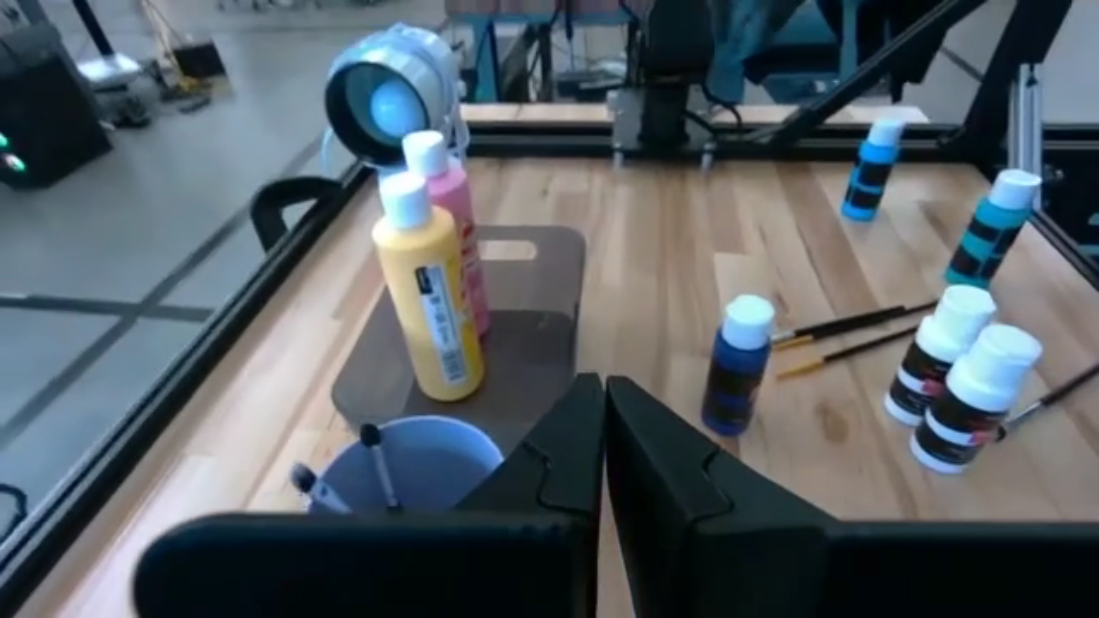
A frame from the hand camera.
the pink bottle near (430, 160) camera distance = 14 inches
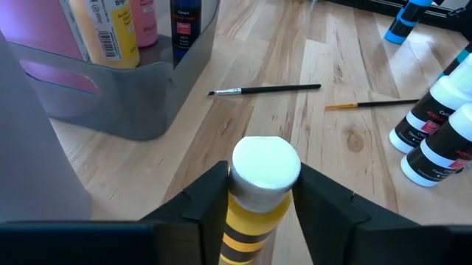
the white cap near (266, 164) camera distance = 4 inches
